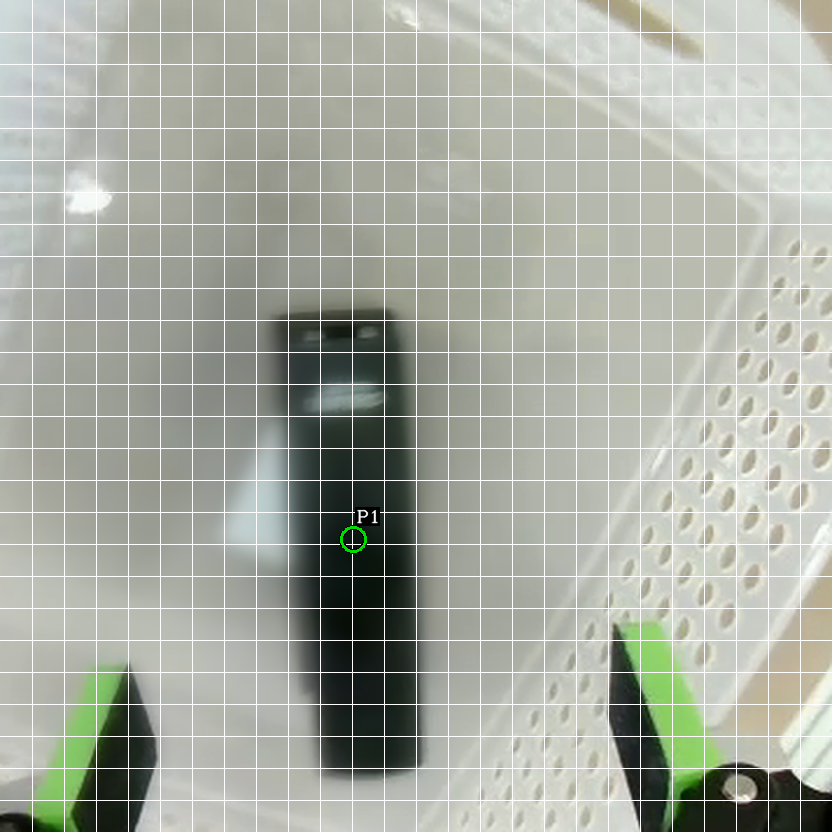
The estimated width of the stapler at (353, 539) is 2.9cm.
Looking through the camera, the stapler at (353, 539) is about 19.8cm away.
